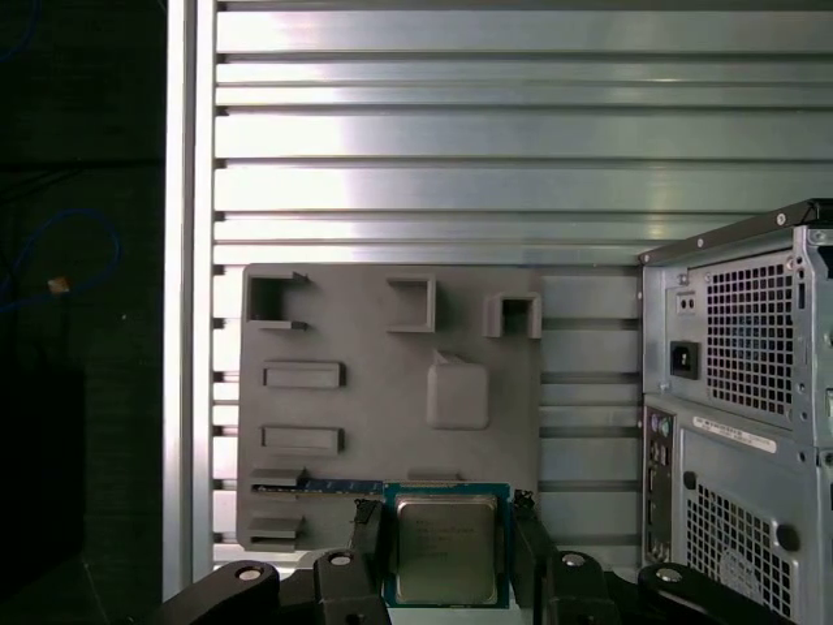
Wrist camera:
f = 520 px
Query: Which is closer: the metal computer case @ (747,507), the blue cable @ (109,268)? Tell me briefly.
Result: Going with the metal computer case.
